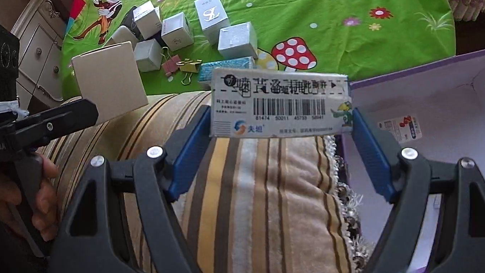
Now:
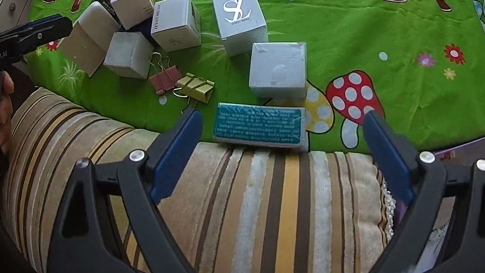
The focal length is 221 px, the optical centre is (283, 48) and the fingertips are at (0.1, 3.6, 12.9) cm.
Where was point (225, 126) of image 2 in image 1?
[204, 74]
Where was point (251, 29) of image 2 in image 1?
[219, 21]
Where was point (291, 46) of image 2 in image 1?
[242, 25]
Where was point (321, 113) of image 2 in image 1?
[269, 65]
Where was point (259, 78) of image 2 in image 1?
[224, 45]
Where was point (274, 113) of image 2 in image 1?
[233, 62]
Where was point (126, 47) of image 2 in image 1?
[145, 49]
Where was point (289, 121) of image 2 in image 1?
[242, 64]
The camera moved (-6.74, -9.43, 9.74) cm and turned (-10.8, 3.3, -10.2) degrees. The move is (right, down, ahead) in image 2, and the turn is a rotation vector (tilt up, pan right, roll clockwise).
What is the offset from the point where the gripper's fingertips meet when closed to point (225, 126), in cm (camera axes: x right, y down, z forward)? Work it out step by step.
Same point in image 1: (204, 74)
Lens distortion: small
Without the rotation = (204, 74) rotated by (10.8, -3.3, 10.2) degrees = (189, 17)
Parallax in y = 17 - 126 = -109 px
Pixels from centre = 17 - 48 = -31 px
Depth = (focal length · move down - pixels from centre · move ahead) / parallax = (221 · (-9.43) - (-31) · 9.74) / (-109) = (-2084.03 - (-301.94)) / (-109) = -1782.09 / (-109) = 16.3 cm
Right of the camera ≈ -4.6 cm
Down from the camera ≈ 6.1 cm
From the fingertips = (right, down, depth) - fingertips = (-4.6, 6.1, 16.3) - (0.1, 3.6, 12.9) = (-4.7, 2.5, 3.4) cm
Between the fingers? no
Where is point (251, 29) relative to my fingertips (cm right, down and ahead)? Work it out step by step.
Same point in image 1: (219, 21)
Lens distortion: small
Without the rotation = (219, 21) rotated by (10.8, -3.3, 10.2) degrees = (212, -37)
Parallax in y = -37 - 29 = -66 px
Pixels from centre = -37 - 48 = -85 px
Depth = (focal length · move down - pixels from centre · move ahead) / parallax = (221 · (-9.43) - (-85) · 9.74) / (-66) = (-2084.03 - (-827.9)) / (-66) = -1256.13 / (-66) = 19.0 cm
Right of the camera = (x - centre x) · depth / focal length = (251 - 283) · 19.0 / 221 = -2.8 cm
Down from the camera = (y - centre y) · depth / focal length = (29 - 48) · 19.0 / 221 = -1.6 cm
From the fingertips = (right, down, depth) - fingertips = (-2.8, -1.6, 19.0) - (0.1, 3.6, 12.9) = (-2.9, -5.2, 6.1) cm
Between the fingers? no
